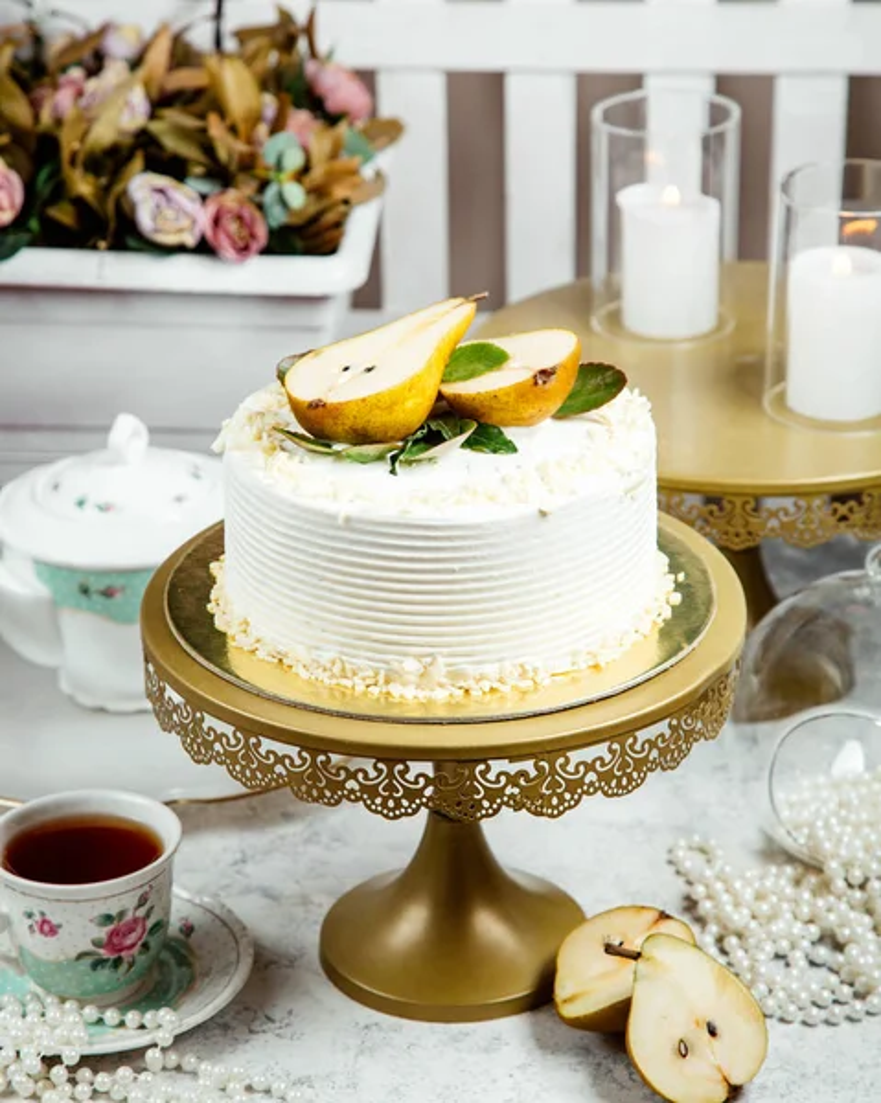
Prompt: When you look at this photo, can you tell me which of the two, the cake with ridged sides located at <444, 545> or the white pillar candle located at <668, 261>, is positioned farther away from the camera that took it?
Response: The white pillar candle.

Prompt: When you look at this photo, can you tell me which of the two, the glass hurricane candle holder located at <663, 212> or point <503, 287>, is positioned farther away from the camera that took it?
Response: Point <503, 287>.

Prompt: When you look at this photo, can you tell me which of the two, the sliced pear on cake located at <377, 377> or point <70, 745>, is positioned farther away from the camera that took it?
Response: Point <70, 745>.

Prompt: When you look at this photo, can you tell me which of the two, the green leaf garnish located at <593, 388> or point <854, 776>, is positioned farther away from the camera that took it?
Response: Point <854, 776>.

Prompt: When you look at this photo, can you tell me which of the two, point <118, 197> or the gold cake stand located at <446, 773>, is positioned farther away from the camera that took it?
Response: Point <118, 197>.

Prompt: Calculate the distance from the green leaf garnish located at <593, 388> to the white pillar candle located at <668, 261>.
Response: 425 mm.

